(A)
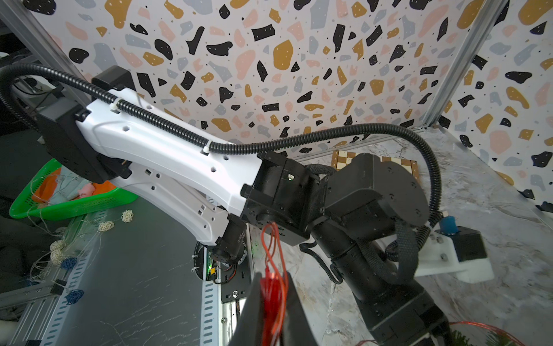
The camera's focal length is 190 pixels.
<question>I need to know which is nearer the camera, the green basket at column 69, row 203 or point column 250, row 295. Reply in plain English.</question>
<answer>Point column 250, row 295, it seems.</answer>
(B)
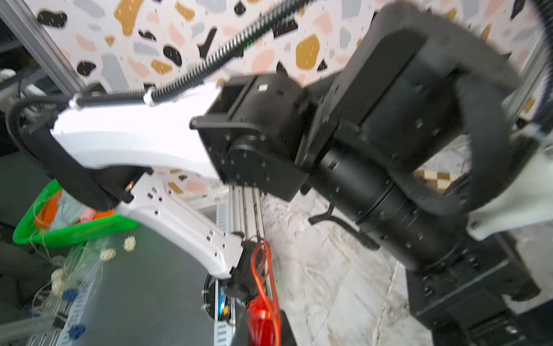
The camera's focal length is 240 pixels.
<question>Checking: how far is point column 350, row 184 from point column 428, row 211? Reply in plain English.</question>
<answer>approx 2.0 inches</answer>
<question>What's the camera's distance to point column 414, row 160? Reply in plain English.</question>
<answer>About 5.5 inches from the camera.</answer>
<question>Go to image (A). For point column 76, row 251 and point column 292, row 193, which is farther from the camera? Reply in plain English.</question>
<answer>Point column 76, row 251 lies farther out.</answer>
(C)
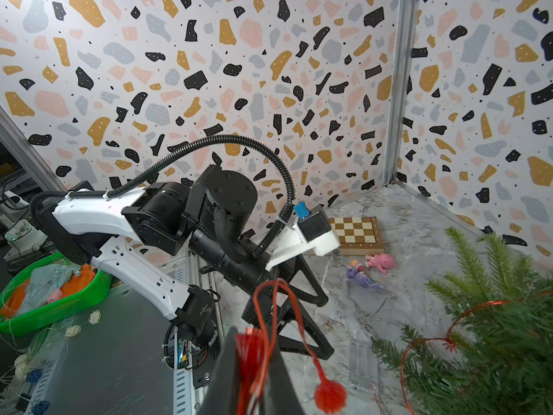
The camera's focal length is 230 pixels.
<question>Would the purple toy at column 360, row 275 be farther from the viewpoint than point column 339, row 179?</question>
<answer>No.</answer>
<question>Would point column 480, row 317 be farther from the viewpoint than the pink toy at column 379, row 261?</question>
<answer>No.</answer>
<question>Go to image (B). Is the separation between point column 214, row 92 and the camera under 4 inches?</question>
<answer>No.</answer>
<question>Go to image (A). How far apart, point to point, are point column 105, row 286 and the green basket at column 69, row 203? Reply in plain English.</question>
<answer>Looks like 10.1 inches.</answer>
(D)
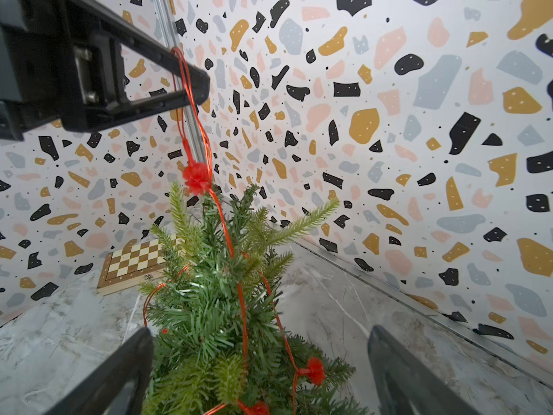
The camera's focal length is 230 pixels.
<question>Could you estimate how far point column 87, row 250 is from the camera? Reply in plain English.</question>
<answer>Approximately 26.6 inches.</answer>
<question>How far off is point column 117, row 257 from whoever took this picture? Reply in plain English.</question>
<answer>It's roughly 24.6 inches from the lens.</answer>
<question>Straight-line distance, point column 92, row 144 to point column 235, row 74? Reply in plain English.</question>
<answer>I'd say 17.1 inches.</answer>
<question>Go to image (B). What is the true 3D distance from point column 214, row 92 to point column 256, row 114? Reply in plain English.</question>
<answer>Estimated: 1.9 inches.</answer>
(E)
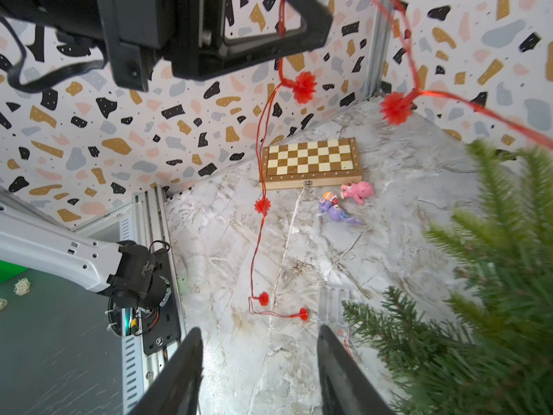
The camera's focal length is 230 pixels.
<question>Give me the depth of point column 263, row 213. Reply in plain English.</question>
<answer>Roughly 21.4 inches from the viewpoint.</answer>
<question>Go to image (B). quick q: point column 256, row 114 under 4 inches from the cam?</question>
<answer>No.</answer>
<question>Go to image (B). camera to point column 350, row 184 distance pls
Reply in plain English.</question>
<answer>Looks like 6.6 inches.</answer>
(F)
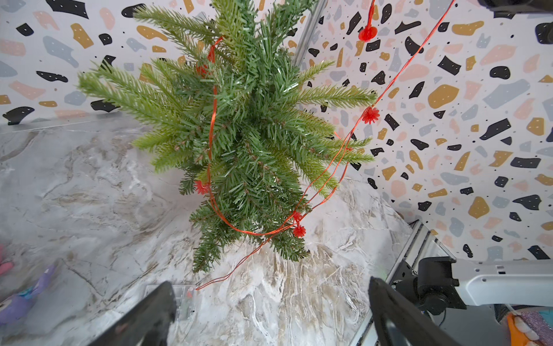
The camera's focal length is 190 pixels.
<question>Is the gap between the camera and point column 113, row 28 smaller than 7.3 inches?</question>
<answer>No.</answer>
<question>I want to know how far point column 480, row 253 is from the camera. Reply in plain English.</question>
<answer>It's 23.8 inches away.</answer>
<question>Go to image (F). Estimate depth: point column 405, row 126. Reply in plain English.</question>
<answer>The depth is 25.2 inches.</answer>
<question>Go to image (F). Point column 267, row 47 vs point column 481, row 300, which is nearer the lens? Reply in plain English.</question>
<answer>Point column 267, row 47 is closer.</answer>
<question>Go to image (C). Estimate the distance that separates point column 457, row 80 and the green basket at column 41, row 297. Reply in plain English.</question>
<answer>They're about 51.5 inches apart.</answer>
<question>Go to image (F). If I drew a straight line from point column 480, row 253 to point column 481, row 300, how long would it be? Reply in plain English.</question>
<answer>Best guess: 14.6 inches.</answer>
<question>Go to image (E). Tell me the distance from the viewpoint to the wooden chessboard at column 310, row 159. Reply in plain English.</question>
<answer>The camera is 23.0 inches from the wooden chessboard at column 310, row 159.</answer>
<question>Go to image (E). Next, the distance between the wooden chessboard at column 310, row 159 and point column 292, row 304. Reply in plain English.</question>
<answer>It comes to 12.6 inches.</answer>
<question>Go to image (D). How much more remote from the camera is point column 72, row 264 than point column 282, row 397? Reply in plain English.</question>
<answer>Estimated 18.3 inches.</answer>
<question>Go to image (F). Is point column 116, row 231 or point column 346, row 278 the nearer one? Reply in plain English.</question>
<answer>Point column 116, row 231, I think.</answer>
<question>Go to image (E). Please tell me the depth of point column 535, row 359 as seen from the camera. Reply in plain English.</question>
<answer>I'd estimate 5.5 inches.</answer>
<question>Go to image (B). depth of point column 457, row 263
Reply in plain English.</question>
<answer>Looks like 6.0 inches.</answer>
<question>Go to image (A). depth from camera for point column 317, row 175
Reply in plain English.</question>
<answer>It's roughly 9.7 inches from the lens.</answer>
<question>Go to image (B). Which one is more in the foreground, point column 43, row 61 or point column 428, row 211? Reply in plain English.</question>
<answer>Pretty sure it's point column 428, row 211.</answer>
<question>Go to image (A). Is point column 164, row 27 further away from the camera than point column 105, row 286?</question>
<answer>No.</answer>
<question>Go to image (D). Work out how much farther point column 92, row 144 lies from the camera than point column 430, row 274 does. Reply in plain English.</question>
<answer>About 4.0 inches.</answer>
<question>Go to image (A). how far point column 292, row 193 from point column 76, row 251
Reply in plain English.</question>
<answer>Best guess: 28.3 inches.</answer>
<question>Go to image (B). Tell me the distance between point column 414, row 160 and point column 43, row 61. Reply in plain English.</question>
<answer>Roughly 24.1 inches.</answer>
